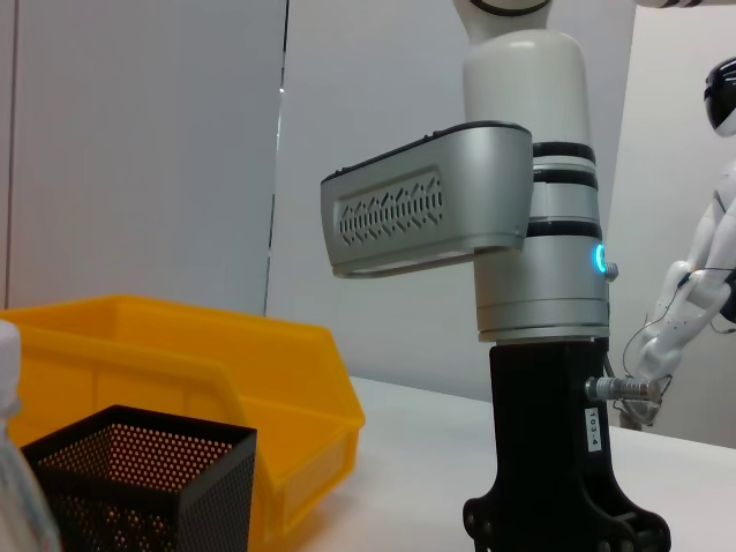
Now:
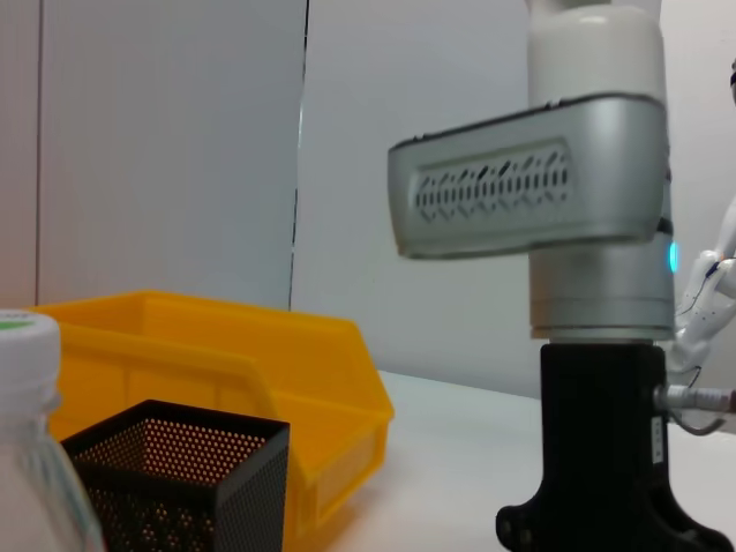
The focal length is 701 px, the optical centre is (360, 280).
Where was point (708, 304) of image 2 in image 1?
[680, 313]
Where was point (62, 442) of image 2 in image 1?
[23, 448]
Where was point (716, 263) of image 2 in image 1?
[688, 274]
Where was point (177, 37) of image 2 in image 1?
[154, 41]
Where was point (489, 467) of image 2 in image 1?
[459, 473]
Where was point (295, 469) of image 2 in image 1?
[263, 475]
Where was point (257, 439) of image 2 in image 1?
[224, 445]
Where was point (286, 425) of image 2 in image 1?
[253, 431]
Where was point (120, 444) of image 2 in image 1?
[85, 449]
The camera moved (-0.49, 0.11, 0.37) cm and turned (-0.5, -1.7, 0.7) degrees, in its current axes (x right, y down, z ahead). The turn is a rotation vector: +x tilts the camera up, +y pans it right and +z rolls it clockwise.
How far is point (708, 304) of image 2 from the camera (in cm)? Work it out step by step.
Match in image 1: (680, 313)
Lens distortion: small
Corrected for the turn = (680, 313) rotated by (0.5, 1.7, -0.7) degrees = (706, 303)
Shift in x = 706 - 708 = -2 px, too small to triangulate
Estimated depth: about 188.5 cm
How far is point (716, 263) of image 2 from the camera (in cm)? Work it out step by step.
Match in image 1: (688, 274)
Lens distortion: small
Corrected for the turn = (688, 274) rotated by (0.5, 1.7, -0.7) degrees = (714, 264)
Shift in x = 714 - 716 = -2 px, too small to triangulate
Estimated depth: about 200.3 cm
